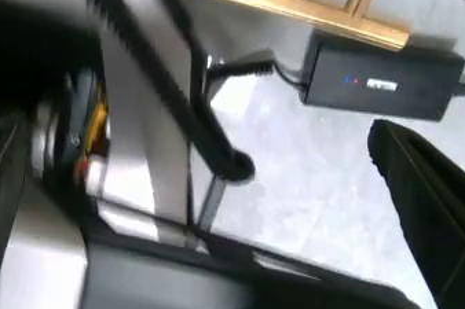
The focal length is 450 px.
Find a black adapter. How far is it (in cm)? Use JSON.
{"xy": [380, 77], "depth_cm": 68.3}
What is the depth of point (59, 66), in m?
0.463
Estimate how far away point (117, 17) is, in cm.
39.9
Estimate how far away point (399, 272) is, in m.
0.938
